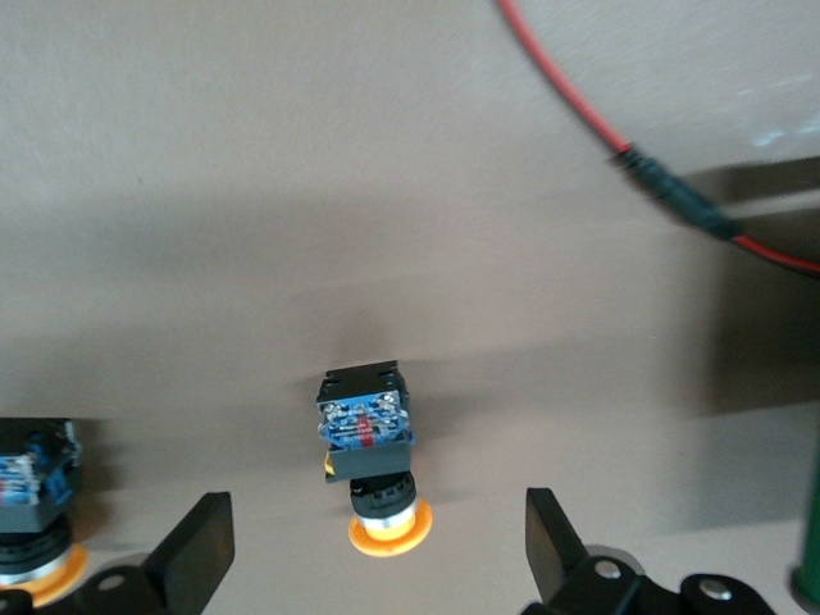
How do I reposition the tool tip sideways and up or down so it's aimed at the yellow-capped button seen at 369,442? Shift 0.3 in to the left and 0.2 in up.
